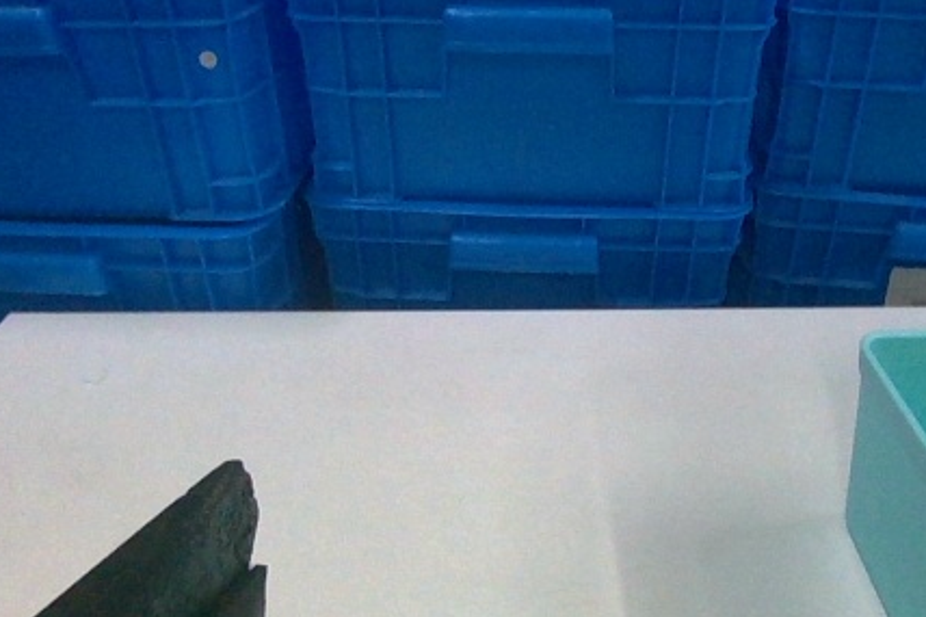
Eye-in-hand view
**Question:** How distant is the blue box at pixel column 914, row 451 from the gripper fingertips?
A. 27 centimeters
B. 18 centimeters
C. 12 centimeters
**Answer:** A

